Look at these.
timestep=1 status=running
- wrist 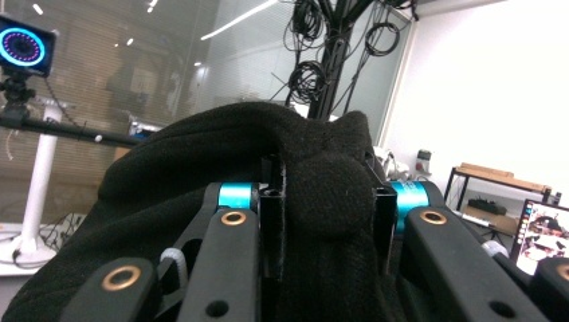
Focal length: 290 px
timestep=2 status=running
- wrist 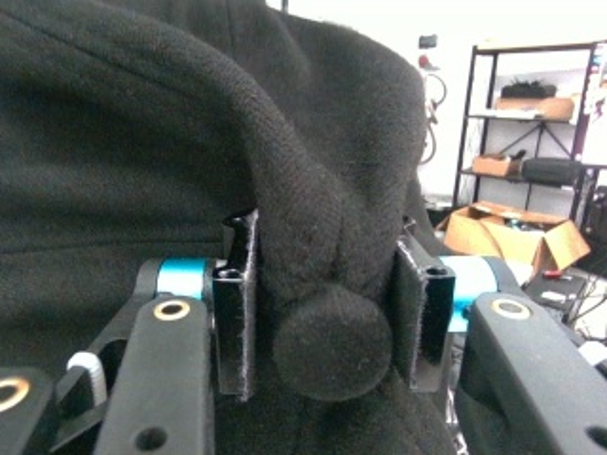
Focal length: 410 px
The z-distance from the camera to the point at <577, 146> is 4.4 feet.
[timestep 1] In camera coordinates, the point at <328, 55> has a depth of 4.1 feet.
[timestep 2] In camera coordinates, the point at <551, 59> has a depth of 8.5 feet.
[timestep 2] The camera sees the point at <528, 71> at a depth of 8.8 feet.
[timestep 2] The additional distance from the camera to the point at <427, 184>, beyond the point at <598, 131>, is 6.4 feet.
